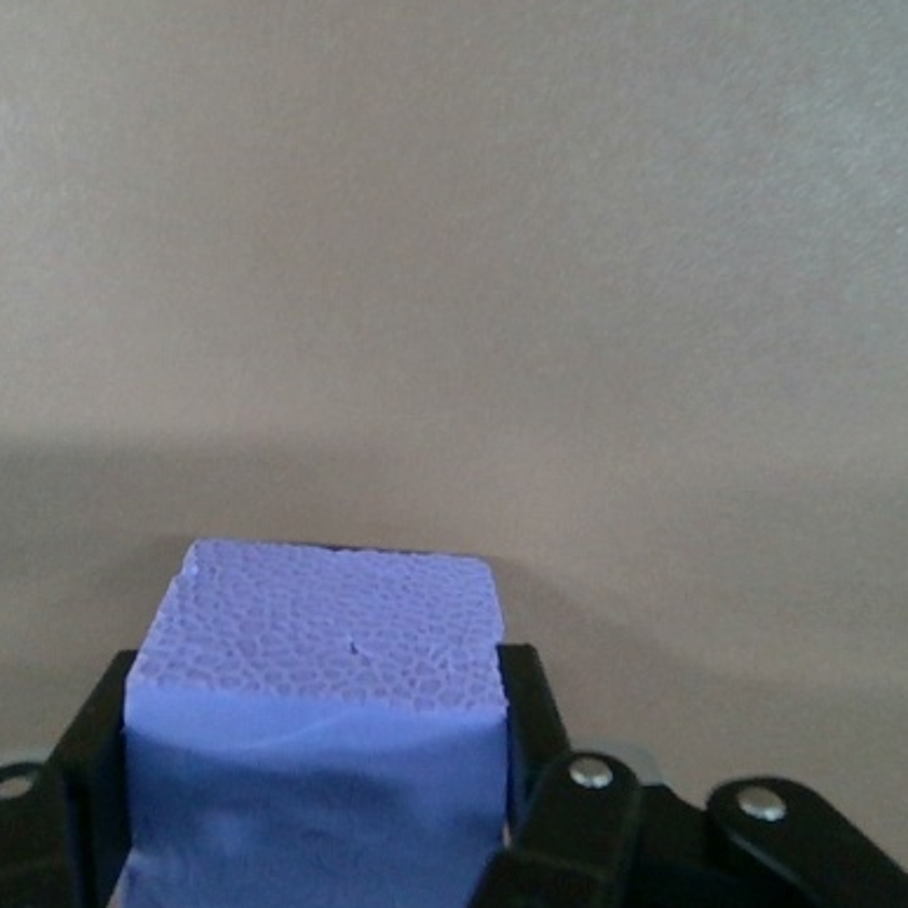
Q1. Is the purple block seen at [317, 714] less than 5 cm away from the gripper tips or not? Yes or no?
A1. yes

